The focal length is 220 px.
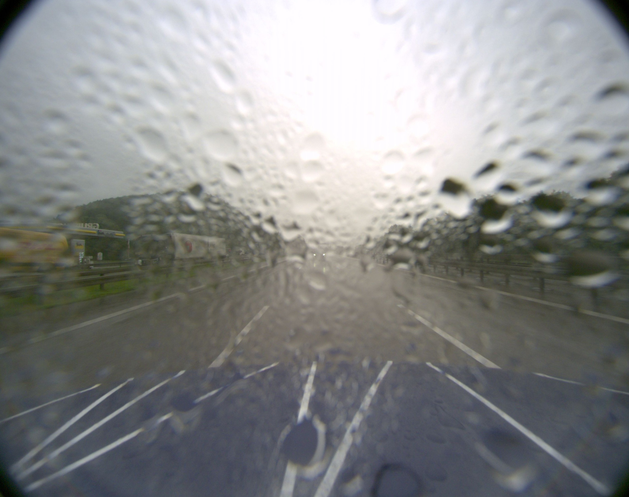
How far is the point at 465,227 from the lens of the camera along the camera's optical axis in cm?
4336

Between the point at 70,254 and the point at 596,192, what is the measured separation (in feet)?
185

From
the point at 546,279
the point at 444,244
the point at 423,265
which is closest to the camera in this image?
the point at 546,279

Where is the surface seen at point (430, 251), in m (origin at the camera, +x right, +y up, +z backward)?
(30.76, -0.08, -59.15)

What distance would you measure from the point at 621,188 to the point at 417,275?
3284cm

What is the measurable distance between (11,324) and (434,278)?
15.3m

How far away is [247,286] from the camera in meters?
10.5

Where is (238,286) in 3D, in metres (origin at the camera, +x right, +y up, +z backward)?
(-3.66, -1.70, -10.47)

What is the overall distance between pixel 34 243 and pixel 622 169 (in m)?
55.0

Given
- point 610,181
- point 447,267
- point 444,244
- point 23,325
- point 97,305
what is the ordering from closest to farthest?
point 23,325, point 97,305, point 447,267, point 610,181, point 444,244

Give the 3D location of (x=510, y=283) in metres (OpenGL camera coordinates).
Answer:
(7.60, -1.28, -8.63)

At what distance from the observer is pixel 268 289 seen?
984 cm

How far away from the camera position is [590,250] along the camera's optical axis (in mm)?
24319

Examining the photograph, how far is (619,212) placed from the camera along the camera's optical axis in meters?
22.3

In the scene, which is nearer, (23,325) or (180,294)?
(23,325)

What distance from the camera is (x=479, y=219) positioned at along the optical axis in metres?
38.8

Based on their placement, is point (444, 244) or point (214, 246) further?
point (444, 244)

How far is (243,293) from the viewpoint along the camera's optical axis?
879cm

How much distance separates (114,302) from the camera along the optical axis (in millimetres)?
7947

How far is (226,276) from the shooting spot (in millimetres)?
15037

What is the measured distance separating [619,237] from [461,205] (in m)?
26.1

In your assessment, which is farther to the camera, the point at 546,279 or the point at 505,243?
the point at 505,243

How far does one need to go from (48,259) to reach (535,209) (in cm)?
5786
